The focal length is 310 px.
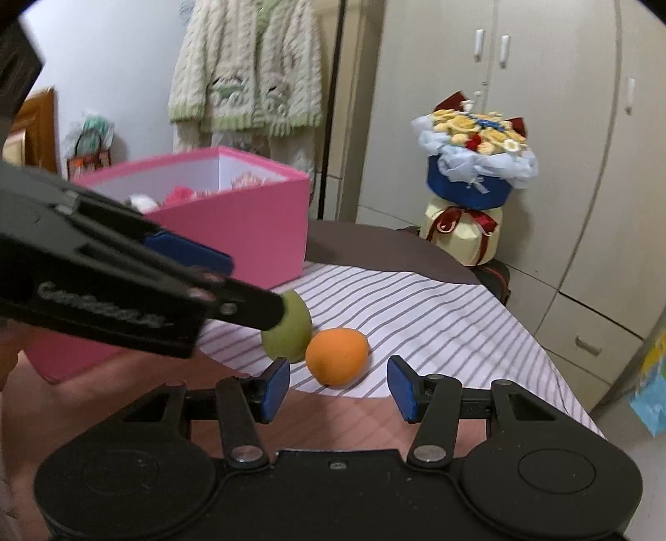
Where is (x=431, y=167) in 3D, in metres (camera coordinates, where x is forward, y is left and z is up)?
(0.590, -0.199, 0.266)

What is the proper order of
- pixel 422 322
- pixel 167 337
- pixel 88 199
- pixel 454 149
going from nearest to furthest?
1. pixel 167 337
2. pixel 88 199
3. pixel 422 322
4. pixel 454 149

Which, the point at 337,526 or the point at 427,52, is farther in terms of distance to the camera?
the point at 427,52

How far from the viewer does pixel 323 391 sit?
0.21 metres

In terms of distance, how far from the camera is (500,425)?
0.207 feet

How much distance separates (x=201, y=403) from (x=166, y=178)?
1.218 feet

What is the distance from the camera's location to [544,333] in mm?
781

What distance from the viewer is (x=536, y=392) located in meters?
0.24

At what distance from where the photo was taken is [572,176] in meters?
0.57

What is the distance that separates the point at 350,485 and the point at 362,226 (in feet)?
1.49

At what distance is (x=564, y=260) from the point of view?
2.198ft

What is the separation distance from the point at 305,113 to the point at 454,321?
0.98 metres

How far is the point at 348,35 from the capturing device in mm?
858

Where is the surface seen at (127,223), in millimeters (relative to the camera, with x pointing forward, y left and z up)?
(132, 109, 37)

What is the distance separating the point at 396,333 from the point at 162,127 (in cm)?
158.6

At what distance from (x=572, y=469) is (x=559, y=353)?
3.218 ft

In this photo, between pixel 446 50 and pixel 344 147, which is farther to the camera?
pixel 344 147

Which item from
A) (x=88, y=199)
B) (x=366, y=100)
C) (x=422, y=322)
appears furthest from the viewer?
(x=366, y=100)

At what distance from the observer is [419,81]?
0.72 metres

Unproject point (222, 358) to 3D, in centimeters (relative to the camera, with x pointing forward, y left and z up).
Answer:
(22.7, 8.9, -5.0)

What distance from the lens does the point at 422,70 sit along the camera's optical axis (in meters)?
0.70

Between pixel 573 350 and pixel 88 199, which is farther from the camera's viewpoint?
pixel 573 350

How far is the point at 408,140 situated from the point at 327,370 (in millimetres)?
836
